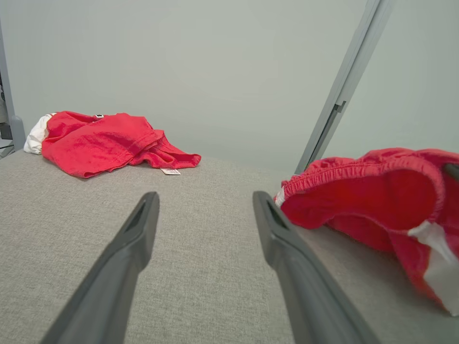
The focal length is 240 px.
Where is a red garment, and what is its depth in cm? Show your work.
Location: (90, 145)
Endpoints: (42, 143), (176, 148)
Span in pixels = sqrt((176 - 42)^2 + (148 - 143)^2) = 134 px
True span: about 21.2 cm
Distance from the camera = focal length * true span / span in pixels = 240 * 21.2 / 134 = 38.0 cm
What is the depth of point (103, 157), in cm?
35.8
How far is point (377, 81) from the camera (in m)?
0.649
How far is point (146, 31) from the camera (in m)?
0.619
